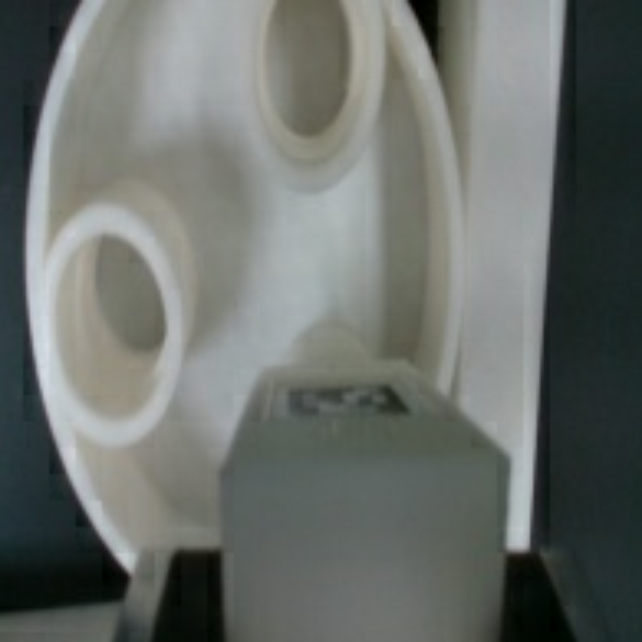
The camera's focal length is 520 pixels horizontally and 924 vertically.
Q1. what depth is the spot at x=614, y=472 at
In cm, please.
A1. 17.2 cm

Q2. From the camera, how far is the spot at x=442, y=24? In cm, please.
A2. 13.8 cm

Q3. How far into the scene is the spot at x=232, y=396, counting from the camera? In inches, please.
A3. 6.0 in

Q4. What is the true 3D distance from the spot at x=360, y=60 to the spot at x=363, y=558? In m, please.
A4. 0.086 m

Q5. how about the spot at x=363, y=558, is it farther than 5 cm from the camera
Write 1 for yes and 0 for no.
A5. 1

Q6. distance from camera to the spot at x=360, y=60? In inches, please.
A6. 5.2 in

